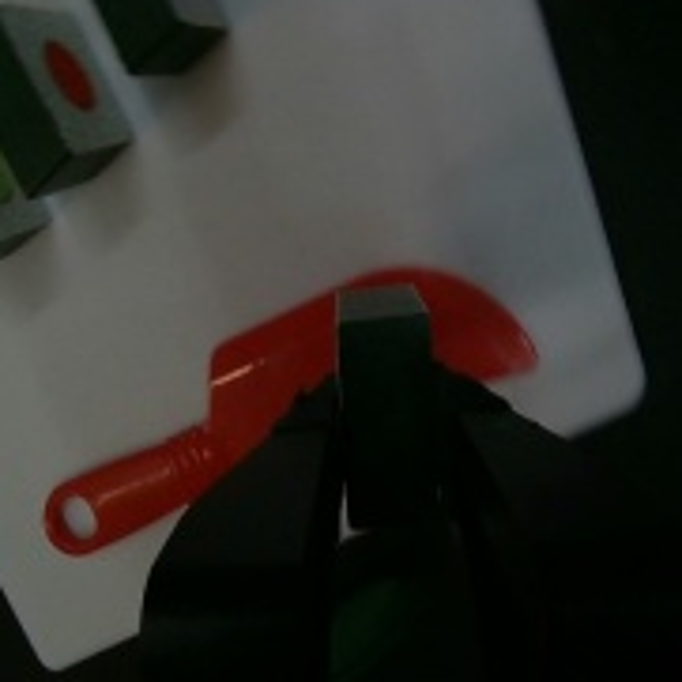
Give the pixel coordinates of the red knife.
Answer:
[269,405]

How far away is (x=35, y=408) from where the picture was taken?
9.63 inches

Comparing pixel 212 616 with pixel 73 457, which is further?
pixel 73 457

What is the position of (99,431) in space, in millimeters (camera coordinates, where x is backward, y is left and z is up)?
(-241, 97, -27)

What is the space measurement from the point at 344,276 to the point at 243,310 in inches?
1.56

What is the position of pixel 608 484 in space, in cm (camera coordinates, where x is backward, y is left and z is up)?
(-8.6, -4.0, -1.6)

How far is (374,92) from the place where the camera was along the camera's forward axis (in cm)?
18.9

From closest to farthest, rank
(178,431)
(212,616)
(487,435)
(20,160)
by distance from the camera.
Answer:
(212,616), (487,435), (20,160), (178,431)

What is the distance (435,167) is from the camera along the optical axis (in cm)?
19.2

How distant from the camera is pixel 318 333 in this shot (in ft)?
0.685

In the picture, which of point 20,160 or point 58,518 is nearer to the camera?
point 20,160

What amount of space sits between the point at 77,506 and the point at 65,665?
0.073 metres

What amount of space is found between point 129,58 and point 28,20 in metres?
0.040

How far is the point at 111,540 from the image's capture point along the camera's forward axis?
0.790 feet

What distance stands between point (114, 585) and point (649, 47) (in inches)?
10.06

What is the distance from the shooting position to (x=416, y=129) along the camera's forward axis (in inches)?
7.48

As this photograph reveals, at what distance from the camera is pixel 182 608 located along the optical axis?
72 mm

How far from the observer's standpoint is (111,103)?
204mm
